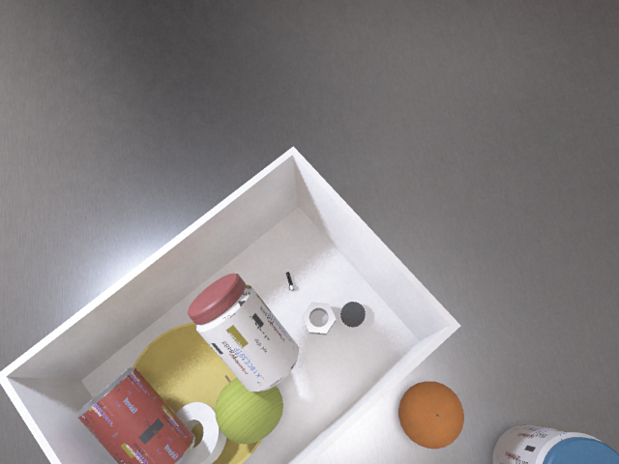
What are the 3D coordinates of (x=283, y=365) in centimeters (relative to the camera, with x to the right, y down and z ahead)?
(-2.6, 13.6, 52.2)

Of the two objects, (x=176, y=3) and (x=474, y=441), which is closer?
(x=474, y=441)

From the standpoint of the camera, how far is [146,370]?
64.0 centimetres

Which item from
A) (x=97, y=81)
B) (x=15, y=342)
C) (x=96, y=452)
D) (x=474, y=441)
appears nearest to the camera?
(x=96, y=452)

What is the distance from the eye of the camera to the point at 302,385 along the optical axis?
65.6 centimetres

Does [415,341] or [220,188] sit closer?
[415,341]

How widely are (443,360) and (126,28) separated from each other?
2.298ft

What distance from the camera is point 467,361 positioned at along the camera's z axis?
2.179ft

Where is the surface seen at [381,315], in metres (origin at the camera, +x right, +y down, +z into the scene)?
(0.095, 0.111, 0.681)

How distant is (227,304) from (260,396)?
0.122 meters

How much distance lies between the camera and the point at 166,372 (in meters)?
0.655

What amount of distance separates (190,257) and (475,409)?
400 mm

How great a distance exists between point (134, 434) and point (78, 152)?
1.431 feet

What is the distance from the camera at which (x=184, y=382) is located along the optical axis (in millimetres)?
657

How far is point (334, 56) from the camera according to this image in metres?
0.806

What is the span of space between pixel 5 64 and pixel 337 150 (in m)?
0.544

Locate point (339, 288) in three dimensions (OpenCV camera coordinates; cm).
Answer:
(4.1, 7.6, 69.3)

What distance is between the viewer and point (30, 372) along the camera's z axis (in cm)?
53.7

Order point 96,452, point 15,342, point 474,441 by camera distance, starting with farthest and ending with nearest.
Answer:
point 15,342 → point 474,441 → point 96,452

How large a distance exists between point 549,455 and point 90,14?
2.918 ft

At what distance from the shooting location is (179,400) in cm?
65.0

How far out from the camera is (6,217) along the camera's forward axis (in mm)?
737

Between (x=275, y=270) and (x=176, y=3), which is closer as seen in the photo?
(x=275, y=270)
